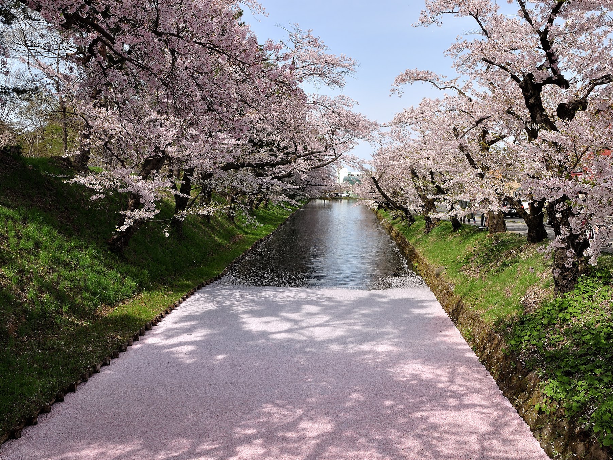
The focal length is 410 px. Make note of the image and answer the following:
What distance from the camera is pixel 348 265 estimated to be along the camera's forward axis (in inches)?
681

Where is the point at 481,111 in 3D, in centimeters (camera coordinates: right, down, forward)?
(470, -317, 1087)

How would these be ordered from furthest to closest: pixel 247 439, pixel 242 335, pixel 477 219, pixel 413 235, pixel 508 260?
pixel 477 219 > pixel 413 235 > pixel 508 260 > pixel 242 335 > pixel 247 439

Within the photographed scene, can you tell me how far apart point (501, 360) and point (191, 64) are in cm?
738

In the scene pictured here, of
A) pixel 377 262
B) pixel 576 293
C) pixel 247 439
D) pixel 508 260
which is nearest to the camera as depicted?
pixel 247 439

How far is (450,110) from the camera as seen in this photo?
12.7 m

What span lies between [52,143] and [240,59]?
31647 mm

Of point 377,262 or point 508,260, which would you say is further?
point 377,262

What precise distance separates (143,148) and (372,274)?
30.0 ft

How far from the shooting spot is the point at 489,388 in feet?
20.7

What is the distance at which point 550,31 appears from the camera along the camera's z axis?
7201mm

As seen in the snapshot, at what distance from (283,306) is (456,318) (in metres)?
4.38

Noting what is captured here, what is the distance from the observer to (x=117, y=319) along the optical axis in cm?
897

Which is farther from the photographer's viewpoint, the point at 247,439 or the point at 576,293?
the point at 576,293

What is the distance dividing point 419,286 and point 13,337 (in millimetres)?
11043

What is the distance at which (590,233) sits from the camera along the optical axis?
507 inches

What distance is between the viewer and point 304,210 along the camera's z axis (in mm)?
55863

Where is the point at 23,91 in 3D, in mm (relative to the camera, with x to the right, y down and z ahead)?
(-5834, -2861, 8569)

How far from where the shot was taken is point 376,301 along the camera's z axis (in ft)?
38.5

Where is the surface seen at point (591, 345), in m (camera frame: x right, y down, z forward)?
(3.95, 1.60, 5.59)

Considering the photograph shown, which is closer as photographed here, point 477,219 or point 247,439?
point 247,439

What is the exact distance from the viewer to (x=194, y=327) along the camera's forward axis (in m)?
9.16

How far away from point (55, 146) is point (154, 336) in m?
29.8
